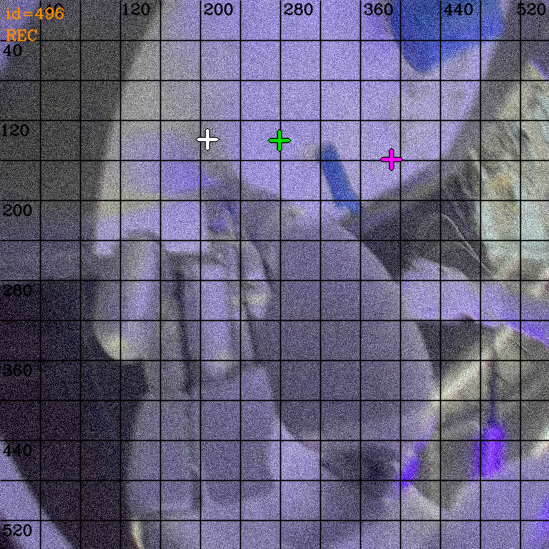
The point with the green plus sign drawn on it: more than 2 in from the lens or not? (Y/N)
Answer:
Y
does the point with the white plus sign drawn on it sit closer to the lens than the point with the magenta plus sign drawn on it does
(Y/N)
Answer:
Y
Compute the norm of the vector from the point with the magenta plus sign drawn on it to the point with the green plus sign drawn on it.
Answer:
It's about 6.4 in.
